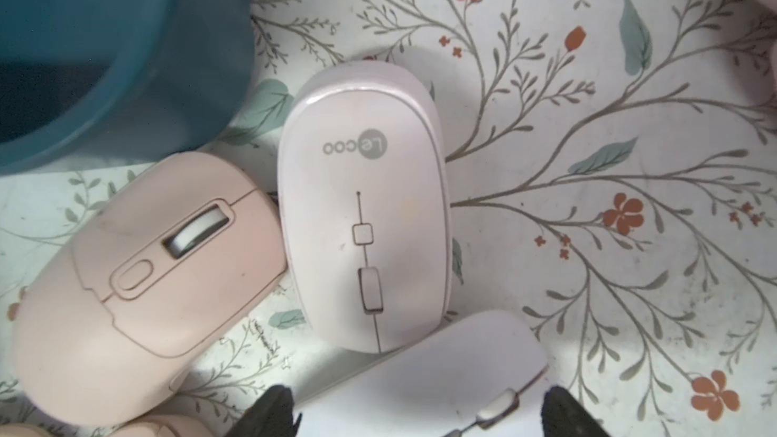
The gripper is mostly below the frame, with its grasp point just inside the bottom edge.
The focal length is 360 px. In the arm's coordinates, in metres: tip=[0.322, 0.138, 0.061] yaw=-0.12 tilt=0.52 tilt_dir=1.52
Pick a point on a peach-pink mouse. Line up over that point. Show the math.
Peach-pink mouse: at (151, 282)
Going straight down, the gripper lands at: (422, 376)
Error right in the image ≈ -0.085 m
Error up in the image ≈ 0.029 m
Image right, in the arm's axes = (cos(yaw), sin(yaw)) = (cos(-0.12), sin(-0.12)) = (0.993, -0.120)
Image up, in the arm's axes = (-sin(yaw), cos(yaw)) = (0.120, 0.993)
Move = error right × image right + error up × image up = -0.085 × (0.993, -0.120) + 0.029 × (0.120, 0.993) = (-0.081, 0.039) m
Target = tip + move = (0.322, 0.138) + (-0.081, 0.039) = (0.241, 0.177) m
Length of the move = √((-0.081)² + 0.039²) = 0.090 m
Lined up before the move (within 0.02 m)? 0.090 ≥ 0.02, so no
